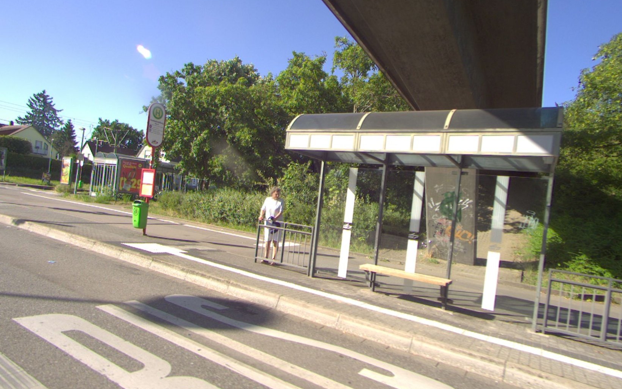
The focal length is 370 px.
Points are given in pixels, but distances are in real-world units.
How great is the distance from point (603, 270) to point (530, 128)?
324 inches

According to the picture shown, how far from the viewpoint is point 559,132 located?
4.38m

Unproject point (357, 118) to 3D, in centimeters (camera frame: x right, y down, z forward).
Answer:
(73, -116, 598)

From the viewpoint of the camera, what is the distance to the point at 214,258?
26.5 ft

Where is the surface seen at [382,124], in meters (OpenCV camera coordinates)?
(1.07, -1.01, 5.63)

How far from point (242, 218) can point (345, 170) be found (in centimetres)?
468

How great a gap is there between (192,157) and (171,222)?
3466 mm

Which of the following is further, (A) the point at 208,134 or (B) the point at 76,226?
(A) the point at 208,134

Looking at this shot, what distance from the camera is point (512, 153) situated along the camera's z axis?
4600mm

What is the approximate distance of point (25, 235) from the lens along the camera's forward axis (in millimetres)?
8854

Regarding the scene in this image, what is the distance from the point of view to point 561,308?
7.52m

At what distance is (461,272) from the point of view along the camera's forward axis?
33.6 feet

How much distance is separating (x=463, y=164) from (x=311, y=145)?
2.50 meters

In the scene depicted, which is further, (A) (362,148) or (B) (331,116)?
(B) (331,116)

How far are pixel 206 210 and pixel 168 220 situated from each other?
1.64 m

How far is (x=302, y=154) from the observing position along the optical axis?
6810 mm

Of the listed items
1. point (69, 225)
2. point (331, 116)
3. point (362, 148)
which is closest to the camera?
point (362, 148)

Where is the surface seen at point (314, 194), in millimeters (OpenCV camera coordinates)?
(139, 4, 14503)

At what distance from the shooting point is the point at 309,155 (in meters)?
6.98

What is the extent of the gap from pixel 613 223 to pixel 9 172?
53.6 m

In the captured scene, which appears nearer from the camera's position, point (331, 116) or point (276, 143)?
point (331, 116)

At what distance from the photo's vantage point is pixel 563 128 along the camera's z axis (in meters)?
4.34

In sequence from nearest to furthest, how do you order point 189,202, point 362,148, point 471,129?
point 471,129, point 362,148, point 189,202
